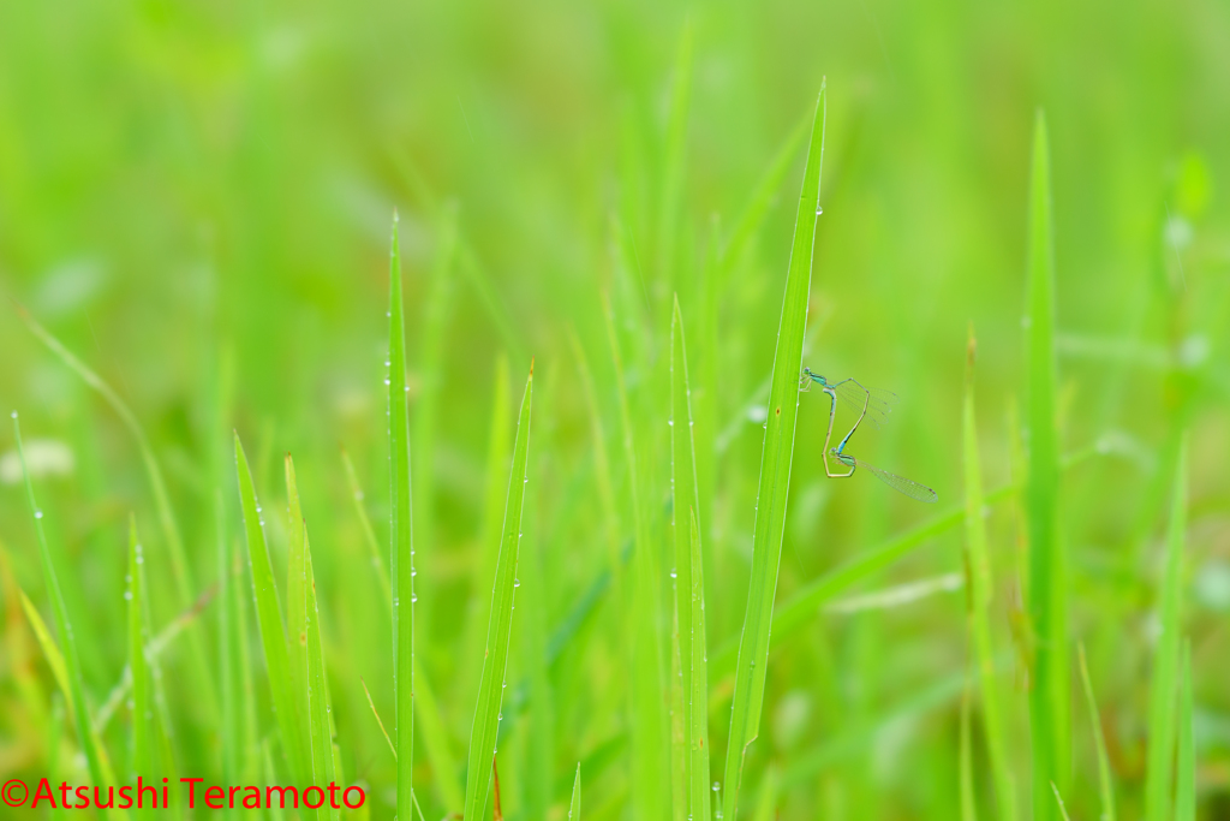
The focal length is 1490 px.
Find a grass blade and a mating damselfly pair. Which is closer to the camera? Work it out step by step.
Grass blade: pixel (154, 486), depth: about 26.8 cm
Mating damselfly pair: pixel (866, 411), depth: about 29.8 cm
Depths: 26.8 < 29.8
Closer to the camera: grass blade
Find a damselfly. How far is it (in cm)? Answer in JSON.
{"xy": [888, 477], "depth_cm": 25.8}
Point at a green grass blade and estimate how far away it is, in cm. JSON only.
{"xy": [869, 567], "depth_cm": 26.5}
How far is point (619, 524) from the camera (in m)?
0.283
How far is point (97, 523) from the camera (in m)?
0.354
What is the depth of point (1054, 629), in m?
0.271
